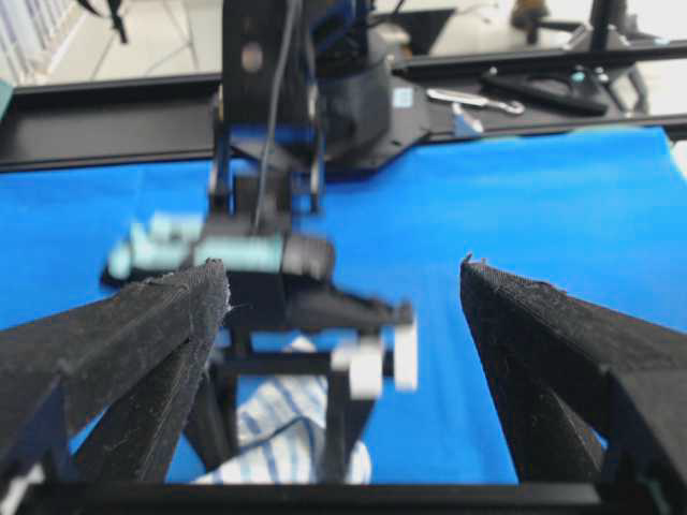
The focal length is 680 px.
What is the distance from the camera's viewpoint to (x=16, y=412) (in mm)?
90

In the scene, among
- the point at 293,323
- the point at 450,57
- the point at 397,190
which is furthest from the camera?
the point at 450,57

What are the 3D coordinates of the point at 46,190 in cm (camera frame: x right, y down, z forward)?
(-28.3, -6.2, 67.7)

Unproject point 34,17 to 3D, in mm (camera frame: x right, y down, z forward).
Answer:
(-1066, -846, 2442)

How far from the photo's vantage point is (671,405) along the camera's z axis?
87 millimetres

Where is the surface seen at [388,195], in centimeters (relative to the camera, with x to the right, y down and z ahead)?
(5.2, -5.2, 62.4)

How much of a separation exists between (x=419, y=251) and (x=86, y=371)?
1.563 feet

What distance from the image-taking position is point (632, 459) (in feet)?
0.286

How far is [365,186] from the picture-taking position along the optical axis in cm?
63.9

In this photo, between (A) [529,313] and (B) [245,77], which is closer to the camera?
(A) [529,313]

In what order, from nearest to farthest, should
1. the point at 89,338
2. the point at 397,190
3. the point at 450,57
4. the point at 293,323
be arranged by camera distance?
the point at 89,338 → the point at 293,323 → the point at 397,190 → the point at 450,57

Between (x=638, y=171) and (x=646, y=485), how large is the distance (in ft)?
1.978

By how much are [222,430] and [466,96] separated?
0.544m

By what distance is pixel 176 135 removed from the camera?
752 mm

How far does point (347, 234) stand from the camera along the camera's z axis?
0.585 m

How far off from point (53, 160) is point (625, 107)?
0.608 m

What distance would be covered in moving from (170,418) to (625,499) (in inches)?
3.28

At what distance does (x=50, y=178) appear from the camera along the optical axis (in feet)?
2.270

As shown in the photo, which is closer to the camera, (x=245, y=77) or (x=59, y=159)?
(x=245, y=77)

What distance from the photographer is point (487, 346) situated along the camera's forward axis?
14.5 centimetres

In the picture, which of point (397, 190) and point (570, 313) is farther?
point (397, 190)

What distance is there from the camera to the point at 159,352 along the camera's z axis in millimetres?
124

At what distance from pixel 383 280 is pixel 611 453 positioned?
0.448 meters
